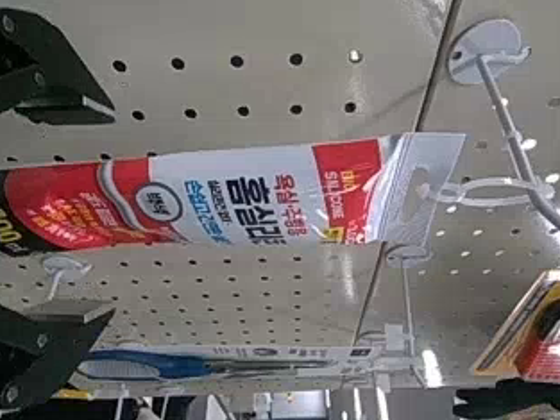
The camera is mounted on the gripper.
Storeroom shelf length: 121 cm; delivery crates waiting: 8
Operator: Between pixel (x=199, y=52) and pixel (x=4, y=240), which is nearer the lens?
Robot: Looking at pixel (x=4, y=240) and pixel (x=199, y=52), the camera sits closer to pixel (x=4, y=240).
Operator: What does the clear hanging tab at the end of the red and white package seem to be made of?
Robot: It seems to be made of thin, clear plastic.
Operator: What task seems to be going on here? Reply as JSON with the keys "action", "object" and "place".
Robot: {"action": "taking off or hanging up", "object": "red and white package", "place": "hook on a display board"}
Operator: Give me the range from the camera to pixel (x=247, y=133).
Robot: Pixel (x=247, y=133) has a depth from the camera of 22.2 cm.
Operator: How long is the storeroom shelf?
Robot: 121 cm
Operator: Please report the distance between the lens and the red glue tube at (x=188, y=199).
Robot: The scene depth at the red glue tube at (x=188, y=199) is 12.0 cm.
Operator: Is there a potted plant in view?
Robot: No, there isn't.
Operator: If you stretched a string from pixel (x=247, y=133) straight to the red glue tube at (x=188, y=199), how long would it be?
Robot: In the real scene, pixel (x=247, y=133) and the red glue tube at (x=188, y=199) are separated by 11.0 cm, point to point.
